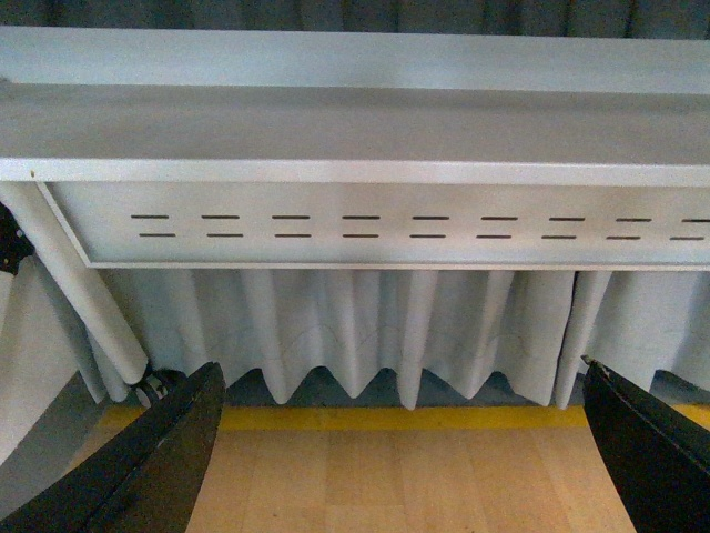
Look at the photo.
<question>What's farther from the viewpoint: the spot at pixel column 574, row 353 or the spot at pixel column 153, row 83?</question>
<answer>Looking at the spot at pixel column 574, row 353 and the spot at pixel column 153, row 83, the one further back is the spot at pixel column 574, row 353.</answer>
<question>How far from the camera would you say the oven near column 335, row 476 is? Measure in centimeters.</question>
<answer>I don't see any oven in this image.</answer>
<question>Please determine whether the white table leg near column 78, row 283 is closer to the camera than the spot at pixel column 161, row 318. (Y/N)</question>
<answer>Y</answer>
